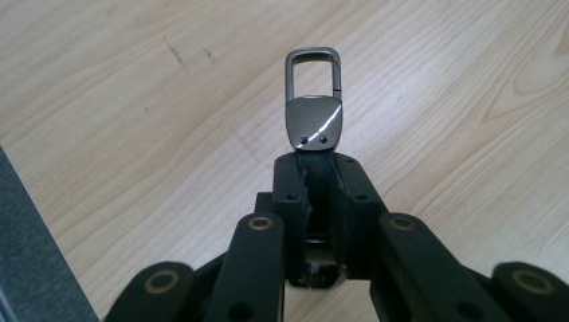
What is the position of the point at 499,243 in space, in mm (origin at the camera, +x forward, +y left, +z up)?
(175, -131, -50)

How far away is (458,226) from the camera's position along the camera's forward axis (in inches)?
7.08

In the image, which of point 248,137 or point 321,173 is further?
point 248,137

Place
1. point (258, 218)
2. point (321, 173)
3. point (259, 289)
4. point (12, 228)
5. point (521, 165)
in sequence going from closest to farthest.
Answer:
point (259, 289)
point (258, 218)
point (321, 173)
point (521, 165)
point (12, 228)

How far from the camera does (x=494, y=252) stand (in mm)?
174

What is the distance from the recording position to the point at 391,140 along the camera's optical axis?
19.6 cm

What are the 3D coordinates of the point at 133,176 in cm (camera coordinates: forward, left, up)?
(20.8, 10.8, -1.1)

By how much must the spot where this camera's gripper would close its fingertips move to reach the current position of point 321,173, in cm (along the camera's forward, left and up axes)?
(-0.7, -0.4, 0.3)

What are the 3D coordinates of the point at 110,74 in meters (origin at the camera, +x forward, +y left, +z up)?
(0.229, 0.138, 0.069)

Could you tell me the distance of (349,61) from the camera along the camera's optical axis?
21.2 centimetres

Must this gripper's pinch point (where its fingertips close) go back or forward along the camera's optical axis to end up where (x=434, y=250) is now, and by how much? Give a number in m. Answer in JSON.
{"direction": "back", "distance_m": 0.050}

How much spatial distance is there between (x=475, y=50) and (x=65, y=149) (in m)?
0.31

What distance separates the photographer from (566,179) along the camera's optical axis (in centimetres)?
18.0

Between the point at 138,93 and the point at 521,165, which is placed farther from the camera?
the point at 138,93

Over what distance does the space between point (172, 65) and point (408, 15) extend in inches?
7.21

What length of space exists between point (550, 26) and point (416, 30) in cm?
9.0

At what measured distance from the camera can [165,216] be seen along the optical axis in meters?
0.20

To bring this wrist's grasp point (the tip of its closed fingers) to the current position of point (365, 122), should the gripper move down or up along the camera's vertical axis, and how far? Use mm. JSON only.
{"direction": "up", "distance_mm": 34}

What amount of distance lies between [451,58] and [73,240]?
0.30 metres

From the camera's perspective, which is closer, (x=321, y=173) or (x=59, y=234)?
(x=321, y=173)

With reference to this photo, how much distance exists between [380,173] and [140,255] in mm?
169

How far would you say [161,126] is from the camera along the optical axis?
214 millimetres

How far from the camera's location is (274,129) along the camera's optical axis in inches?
8.11

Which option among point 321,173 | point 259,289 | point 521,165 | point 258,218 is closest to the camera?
point 259,289

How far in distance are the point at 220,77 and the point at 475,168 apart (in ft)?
0.61

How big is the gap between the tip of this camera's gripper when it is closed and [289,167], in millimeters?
15

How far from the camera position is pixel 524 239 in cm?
17.4
